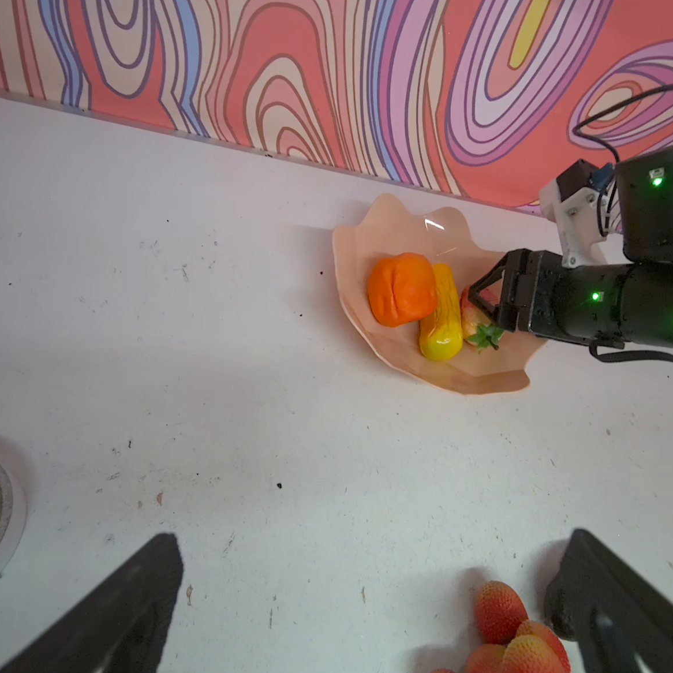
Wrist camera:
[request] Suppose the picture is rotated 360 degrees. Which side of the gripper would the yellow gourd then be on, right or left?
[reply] right
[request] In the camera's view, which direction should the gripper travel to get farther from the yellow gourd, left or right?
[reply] left
